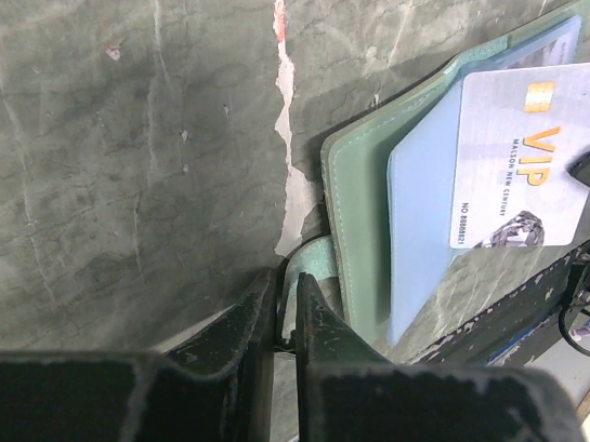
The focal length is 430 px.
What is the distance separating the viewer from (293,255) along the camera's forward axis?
0.152 meters

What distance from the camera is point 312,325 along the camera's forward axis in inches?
3.87

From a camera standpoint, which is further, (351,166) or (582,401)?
(582,401)

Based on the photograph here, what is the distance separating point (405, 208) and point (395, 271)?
27mm

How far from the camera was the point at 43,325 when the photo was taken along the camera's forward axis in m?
0.113

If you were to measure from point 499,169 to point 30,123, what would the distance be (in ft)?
0.526

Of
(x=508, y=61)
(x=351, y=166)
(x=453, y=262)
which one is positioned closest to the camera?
(x=351, y=166)

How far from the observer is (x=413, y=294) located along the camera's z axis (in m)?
0.186

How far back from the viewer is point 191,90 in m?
0.109

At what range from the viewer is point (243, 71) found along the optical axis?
4.51 inches

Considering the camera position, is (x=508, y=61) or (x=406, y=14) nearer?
(x=406, y=14)

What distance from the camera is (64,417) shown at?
31mm

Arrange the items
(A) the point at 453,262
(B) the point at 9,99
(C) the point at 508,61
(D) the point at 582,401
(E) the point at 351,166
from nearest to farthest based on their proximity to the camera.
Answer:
(B) the point at 9,99 → (E) the point at 351,166 → (C) the point at 508,61 → (A) the point at 453,262 → (D) the point at 582,401

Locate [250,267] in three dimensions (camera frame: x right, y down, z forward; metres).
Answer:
(-0.015, 0.016, 0.145)

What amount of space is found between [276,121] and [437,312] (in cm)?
16.5

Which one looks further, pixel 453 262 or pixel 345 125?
pixel 453 262

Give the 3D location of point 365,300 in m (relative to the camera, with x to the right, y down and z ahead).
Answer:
(0.028, 0.032, 0.170)

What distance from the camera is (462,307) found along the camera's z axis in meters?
0.257

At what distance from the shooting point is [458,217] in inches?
7.41

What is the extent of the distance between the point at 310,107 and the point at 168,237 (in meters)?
0.058

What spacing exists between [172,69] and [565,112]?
0.136 m

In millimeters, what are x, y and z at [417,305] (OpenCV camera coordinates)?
(56, 39, 193)

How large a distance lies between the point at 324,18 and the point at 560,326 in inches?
14.69
